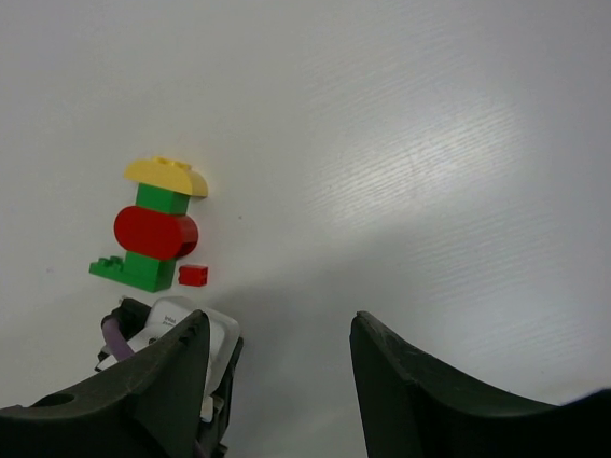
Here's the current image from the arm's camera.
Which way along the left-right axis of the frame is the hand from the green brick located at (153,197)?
right

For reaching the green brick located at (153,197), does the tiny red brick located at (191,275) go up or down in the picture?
up

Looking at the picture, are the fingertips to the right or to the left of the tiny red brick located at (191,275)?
right

